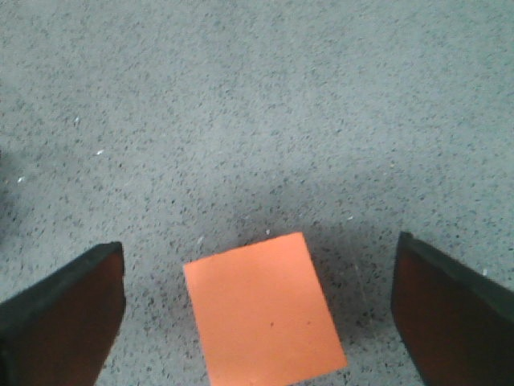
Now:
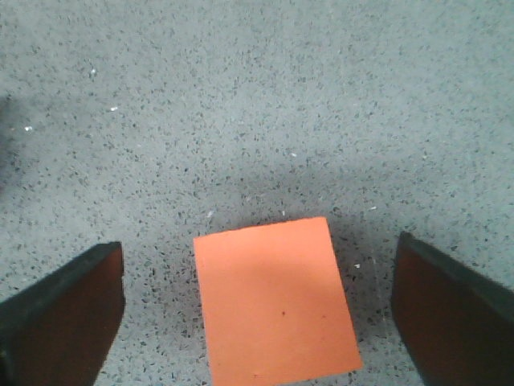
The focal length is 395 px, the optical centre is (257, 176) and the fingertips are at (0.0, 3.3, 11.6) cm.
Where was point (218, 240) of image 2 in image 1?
[207, 263]
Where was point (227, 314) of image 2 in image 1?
[221, 331]
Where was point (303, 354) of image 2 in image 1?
[293, 359]
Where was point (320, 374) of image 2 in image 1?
[310, 376]
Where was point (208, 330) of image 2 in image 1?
[204, 347]
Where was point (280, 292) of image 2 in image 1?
[267, 305]
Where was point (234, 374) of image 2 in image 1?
[232, 385]
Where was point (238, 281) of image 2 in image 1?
[228, 299]
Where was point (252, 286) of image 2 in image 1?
[241, 302]
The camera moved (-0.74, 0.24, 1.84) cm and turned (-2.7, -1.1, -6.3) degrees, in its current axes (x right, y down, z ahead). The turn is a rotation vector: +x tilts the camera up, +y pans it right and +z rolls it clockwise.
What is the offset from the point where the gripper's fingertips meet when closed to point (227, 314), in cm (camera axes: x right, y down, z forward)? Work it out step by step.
Match in image 1: (221, 331)
Lens distortion: small
Without the rotation = (221, 331) rotated by (2.7, 1.1, 6.3) degrees = (214, 305)
Disparity in x = 214 - 227 = -13 px
Pixels from centre = 214 - 257 = -43 px
Depth = (focal length * move right - pixels from centre * move ahead) / disparity = (395 * (-0.74) - (-43) * 1.84) / (-13) = (-292.3 - (-79.12)) / (-13) = -213.18 / (-13) = 16.4 cm
Right of the camera = (x - centre x) * depth / focal length = (227 - 257) * 16.4 / 395 = -1.2 cm
Down from the camera = (y - centre y) * depth / focal length = (314 - 176) * 16.4 / 395 = 5.7 cm
From the fingertips = (right, down, depth) - fingertips = (-1.2, 5.7, 16.4) - (0.0, 3.3, 11.6) = (-1.2, 2.4, 4.8) cm
Between the fingers? no
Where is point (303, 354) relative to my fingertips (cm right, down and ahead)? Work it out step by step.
Match in image 1: (293, 359)
Lens distortion: small
Without the rotation = (293, 359) rotated by (2.7, 1.1, 6.3) degrees = (281, 340)
Disparity in x = 281 - 303 = -22 px
Pixels from centre = 281 - 257 = 24 px
Depth = (focal length * move right - pixels from centre * move ahead) / disparity = (395 * (-0.74) - 24 * 1.84) / (-22) = (-292.3 - 44.16) / (-22) = -336.46 / (-22) = 15.3 cm
Right of the camera = (x - centre x) * depth / focal length = (303 - 257) * 15.3 / 395 = 1.8 cm
Down from the camera = (y - centre y) * depth / focal length = (354 - 176) * 15.3 / 395 = 6.9 cm
From the fingertips = (right, down, depth) - fingertips = (1.8, 6.9, 15.3) - (0.0, 3.3, 11.6) = (1.8, 3.6, 3.7) cm
Between the fingers? no
